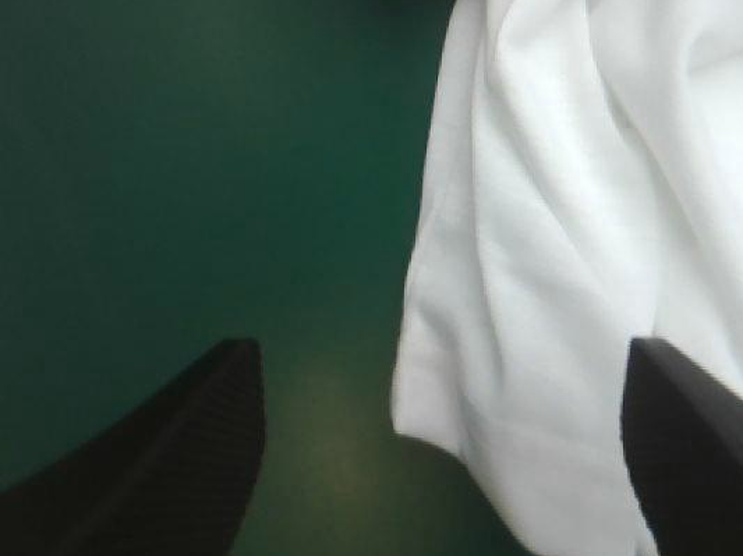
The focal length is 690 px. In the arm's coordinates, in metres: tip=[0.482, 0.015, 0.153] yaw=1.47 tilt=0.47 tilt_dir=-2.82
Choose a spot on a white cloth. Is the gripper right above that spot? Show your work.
White cloth: at (661, 141)
Spot straight below the gripper: (490, 343)
Error right in the picture: about 0.043 m
Error up in the picture: about 0.049 m
Picture right, in the arm's axes = (cos(yaw), sin(yaw)) = (cos(1.47), sin(1.47)) = (0.101, 0.995)
Picture up, in the arm's axes = (-sin(yaw), cos(yaw)) = (-0.995, 0.101)
Move = error right * picture right + error up * picture up = 0.043 * (0.101, 0.995) + 0.049 * (-0.995, 0.101) = (-0.044, 0.048) m
Target = tip + move = (0.482, 0.015) + (-0.044, 0.048) = (0.438, 0.063) m
Length of the move = sqrt((-0.044)^2 + 0.048^2) = 0.065 m
Lined up (within 0.02 m)? 0.065 >= 0.02, so no
